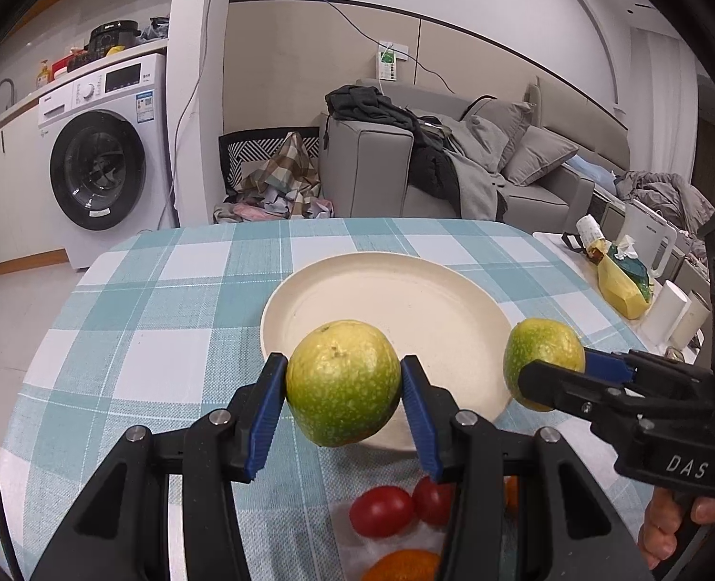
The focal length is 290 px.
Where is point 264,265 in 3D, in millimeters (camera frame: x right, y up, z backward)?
(-99, 26, -301)

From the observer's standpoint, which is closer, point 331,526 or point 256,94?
point 331,526

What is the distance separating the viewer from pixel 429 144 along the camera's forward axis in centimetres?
88.5

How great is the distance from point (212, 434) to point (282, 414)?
11.3 cm

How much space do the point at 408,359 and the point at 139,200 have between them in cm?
114.6

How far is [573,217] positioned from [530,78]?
108.5 centimetres

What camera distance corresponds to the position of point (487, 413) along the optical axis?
16.3cm

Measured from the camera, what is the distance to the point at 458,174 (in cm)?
92.7

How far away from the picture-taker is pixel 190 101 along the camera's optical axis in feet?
2.378

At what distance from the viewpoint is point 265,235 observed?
353 mm

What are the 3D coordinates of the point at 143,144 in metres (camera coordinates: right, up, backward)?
(-0.735, 0.505, -0.722)

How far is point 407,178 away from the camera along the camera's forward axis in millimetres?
902

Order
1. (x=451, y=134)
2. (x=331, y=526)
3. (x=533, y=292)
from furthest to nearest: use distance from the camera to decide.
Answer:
(x=451, y=134) → (x=533, y=292) → (x=331, y=526)

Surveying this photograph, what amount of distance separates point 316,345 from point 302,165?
1448mm

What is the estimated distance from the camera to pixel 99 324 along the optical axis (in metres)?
0.197

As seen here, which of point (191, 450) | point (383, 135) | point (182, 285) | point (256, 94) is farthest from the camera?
point (256, 94)

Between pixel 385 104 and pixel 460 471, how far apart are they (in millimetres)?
1033

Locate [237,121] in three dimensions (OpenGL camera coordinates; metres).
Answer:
(-0.608, 0.868, -1.234)

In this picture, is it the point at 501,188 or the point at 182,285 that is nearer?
the point at 182,285

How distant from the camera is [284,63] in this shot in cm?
110.3

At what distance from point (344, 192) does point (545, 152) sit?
104.0 centimetres

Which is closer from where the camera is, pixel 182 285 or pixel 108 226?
pixel 182 285

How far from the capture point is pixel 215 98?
0.981 m
